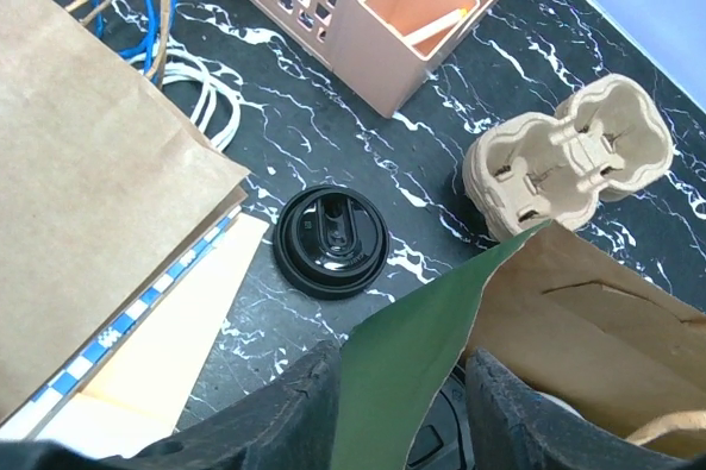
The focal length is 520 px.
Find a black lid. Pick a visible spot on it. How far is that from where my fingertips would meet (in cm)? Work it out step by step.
Where the fingertips would meet: at (400, 351), depth ≈ 14.9 cm
Black lid: at (331, 237), depth ≈ 38.8 cm
Forward = object depth − fingertip depth = 38.8 − 14.9 = 23.9 cm
Right of the fingertips ≈ -5.6 cm
Down from the fingertips ≈ -5.8 cm
Distance = √(forward² + right² + down²) = √(23.9² + (-5.6)² + (-5.8)²) = 25.2 cm
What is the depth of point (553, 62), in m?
0.544
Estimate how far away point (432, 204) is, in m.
0.457
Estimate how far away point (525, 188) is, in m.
0.466
